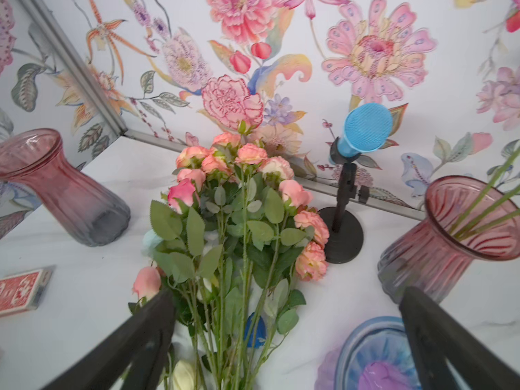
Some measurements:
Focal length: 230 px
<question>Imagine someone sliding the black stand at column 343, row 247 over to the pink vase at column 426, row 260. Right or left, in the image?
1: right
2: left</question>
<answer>1</answer>
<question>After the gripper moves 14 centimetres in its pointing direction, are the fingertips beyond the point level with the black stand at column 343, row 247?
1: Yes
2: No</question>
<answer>2</answer>
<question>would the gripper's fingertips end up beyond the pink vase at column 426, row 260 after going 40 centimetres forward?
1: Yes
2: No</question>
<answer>1</answer>
